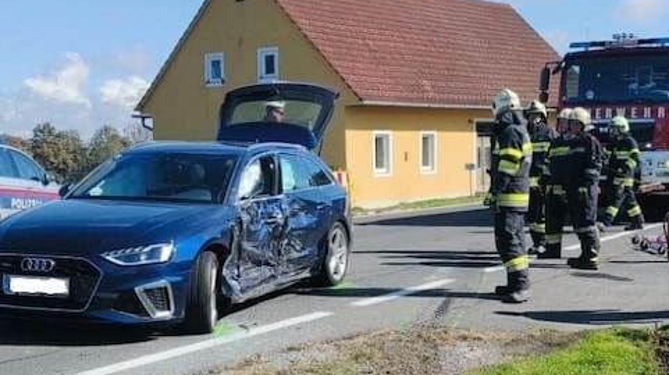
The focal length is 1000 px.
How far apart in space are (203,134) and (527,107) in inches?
853

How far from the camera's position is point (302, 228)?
9581 millimetres

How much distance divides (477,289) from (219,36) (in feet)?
80.4

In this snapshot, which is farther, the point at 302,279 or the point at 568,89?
the point at 568,89

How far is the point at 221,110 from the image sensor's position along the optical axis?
14054 millimetres

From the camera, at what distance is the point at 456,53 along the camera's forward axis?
35.4 meters

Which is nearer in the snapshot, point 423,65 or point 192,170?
point 192,170

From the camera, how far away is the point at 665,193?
57.0ft

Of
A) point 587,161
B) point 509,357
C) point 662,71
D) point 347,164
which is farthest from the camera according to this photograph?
point 347,164

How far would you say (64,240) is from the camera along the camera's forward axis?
7.38 m

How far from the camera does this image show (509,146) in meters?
9.34

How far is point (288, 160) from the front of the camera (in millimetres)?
9848

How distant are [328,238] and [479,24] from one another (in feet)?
98.5

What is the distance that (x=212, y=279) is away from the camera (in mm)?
7810

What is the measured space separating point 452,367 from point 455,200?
77.6ft

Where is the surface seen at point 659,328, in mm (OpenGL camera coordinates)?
(2489, -1079, -7584)

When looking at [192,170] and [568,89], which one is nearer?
[192,170]

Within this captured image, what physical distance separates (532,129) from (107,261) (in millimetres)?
7168

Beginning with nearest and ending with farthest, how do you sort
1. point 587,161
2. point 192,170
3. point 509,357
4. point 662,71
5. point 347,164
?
point 509,357 → point 192,170 → point 587,161 → point 662,71 → point 347,164

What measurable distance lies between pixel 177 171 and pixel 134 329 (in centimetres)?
153

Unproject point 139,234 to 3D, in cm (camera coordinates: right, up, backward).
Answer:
(-145, -35, -748)

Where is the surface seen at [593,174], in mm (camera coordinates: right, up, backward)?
(2986, 153, -11498)

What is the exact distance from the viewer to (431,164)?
1269 inches
